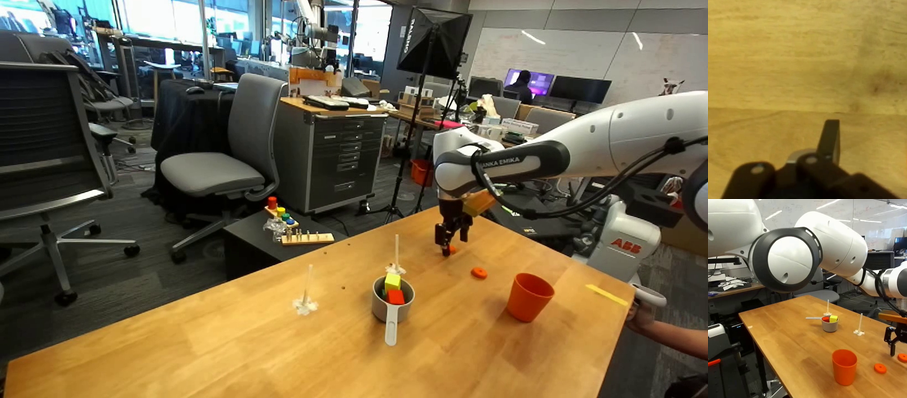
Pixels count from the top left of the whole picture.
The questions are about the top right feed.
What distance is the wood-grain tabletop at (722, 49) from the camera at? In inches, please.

7.7 in or so.

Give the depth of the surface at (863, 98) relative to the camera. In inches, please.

Looks like 6.6 in.

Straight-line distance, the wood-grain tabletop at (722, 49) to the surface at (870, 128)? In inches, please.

I'd say 4.0 in.

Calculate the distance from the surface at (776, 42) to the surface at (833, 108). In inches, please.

About 2.0 in apart.

